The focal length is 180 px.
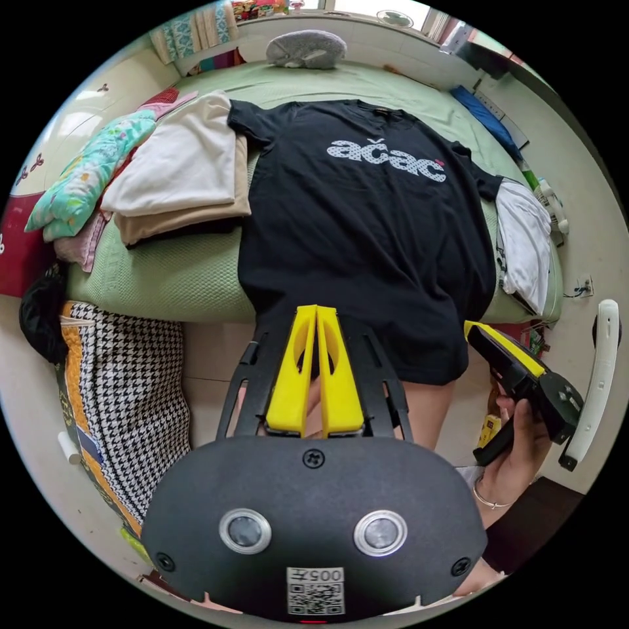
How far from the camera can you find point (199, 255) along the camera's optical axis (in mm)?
303

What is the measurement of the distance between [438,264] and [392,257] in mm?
105

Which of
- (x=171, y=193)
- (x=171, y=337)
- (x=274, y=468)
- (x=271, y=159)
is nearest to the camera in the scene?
(x=274, y=468)

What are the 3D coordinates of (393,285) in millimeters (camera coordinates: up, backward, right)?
(60, -310, 137)

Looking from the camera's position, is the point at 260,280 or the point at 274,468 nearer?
the point at 274,468

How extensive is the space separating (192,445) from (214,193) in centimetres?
109.4

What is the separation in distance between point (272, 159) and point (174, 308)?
39.2 cm

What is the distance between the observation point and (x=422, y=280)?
0.31 metres

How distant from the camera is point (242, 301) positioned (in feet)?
1.10

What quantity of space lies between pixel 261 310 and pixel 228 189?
9.16 inches

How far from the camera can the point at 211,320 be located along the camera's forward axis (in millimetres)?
376

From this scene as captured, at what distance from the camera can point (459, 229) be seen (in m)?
0.31

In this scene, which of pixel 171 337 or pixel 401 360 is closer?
pixel 401 360

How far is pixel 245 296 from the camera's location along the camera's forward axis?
0.33 metres

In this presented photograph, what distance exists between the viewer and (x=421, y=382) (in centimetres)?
26.5

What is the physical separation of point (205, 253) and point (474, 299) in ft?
1.89

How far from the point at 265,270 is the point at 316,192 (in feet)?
0.61

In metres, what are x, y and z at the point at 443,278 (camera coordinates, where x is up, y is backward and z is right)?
(0.081, -0.314, 0.255)

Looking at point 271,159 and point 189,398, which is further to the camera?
point 189,398

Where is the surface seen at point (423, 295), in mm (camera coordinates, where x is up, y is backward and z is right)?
(43, -303, 195)

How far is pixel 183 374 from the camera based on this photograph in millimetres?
716

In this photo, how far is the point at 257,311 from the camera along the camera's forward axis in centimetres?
34.4

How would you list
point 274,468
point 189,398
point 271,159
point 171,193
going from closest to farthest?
point 274,468
point 171,193
point 271,159
point 189,398
